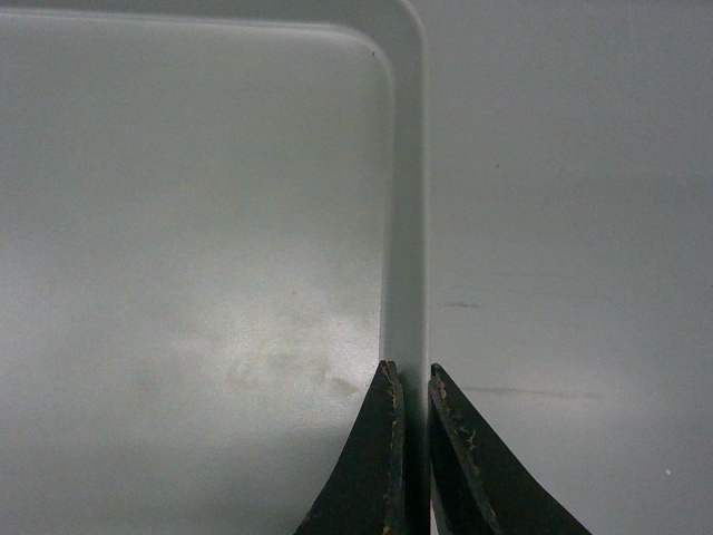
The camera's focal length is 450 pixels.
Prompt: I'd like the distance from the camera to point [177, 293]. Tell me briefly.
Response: In camera coordinates, point [177, 293] has a depth of 111 millimetres.

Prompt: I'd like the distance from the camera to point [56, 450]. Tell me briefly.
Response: In camera coordinates, point [56, 450] has a depth of 99 millimetres.

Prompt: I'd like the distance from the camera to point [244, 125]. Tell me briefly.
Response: In camera coordinates, point [244, 125] has a depth of 127 millimetres.

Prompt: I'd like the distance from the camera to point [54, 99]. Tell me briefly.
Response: In camera coordinates, point [54, 99] has a depth of 127 millimetres.

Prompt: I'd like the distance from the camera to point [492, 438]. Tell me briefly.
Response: In camera coordinates, point [492, 438] has a depth of 74 millimetres.

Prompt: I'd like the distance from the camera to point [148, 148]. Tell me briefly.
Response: In camera coordinates, point [148, 148] has a depth of 124 millimetres.

